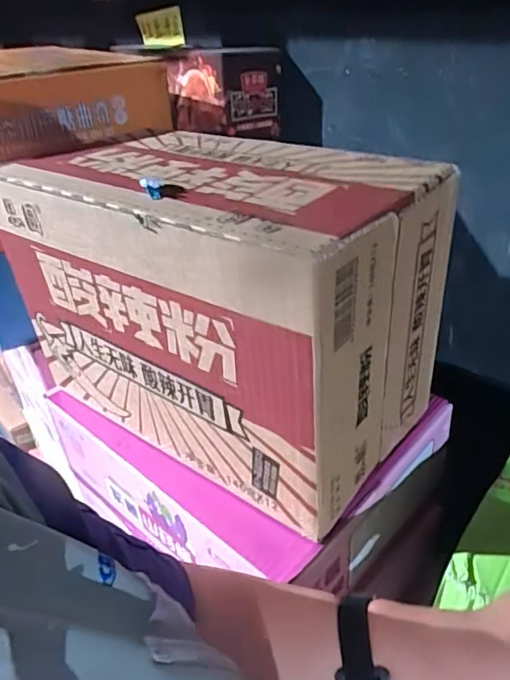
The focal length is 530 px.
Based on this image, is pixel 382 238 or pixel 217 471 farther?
pixel 217 471

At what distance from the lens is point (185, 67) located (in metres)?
0.951

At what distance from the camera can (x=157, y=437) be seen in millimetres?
567

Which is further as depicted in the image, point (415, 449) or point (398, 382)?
point (415, 449)

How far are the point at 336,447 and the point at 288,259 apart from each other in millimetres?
173

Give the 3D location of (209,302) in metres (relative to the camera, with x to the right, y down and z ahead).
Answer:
(-0.033, -0.027, 0.386)

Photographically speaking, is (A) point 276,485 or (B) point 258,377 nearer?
(B) point 258,377

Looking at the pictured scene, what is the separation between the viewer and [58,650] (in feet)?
0.667

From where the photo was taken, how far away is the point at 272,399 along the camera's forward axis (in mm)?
396

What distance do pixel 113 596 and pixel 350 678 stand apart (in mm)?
187

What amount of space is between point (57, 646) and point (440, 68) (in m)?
0.771

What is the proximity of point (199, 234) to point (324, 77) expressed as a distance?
65.8 centimetres

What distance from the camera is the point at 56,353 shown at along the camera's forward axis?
639 mm

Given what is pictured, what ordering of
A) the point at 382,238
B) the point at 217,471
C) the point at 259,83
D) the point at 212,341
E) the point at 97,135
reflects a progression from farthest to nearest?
the point at 259,83, the point at 97,135, the point at 217,471, the point at 212,341, the point at 382,238

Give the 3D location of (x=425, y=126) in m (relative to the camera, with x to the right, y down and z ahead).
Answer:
(0.246, -0.307, 0.766)

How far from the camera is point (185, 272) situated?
1.274 ft

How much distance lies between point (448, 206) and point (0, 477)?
39.5 cm

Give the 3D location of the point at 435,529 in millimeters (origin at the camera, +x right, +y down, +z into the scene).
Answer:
(223, 234, 643)

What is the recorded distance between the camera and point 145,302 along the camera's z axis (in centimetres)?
44.8

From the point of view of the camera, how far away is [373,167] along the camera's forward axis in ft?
1.504

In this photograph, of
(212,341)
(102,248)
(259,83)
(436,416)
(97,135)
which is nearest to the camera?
(212,341)

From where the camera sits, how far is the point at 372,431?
0.479 m

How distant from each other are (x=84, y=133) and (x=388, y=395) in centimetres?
47.7
